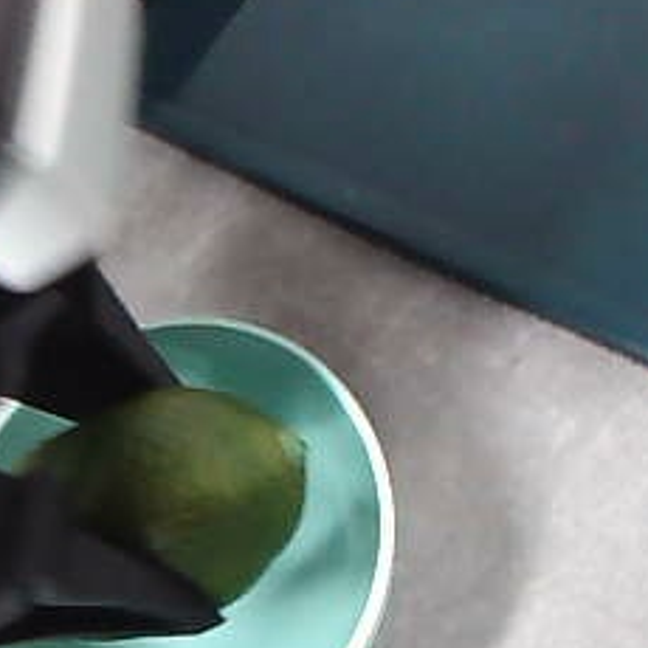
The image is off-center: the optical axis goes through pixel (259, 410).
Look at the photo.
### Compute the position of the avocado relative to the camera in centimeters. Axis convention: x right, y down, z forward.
(-1.8, 1.6, 26.2)

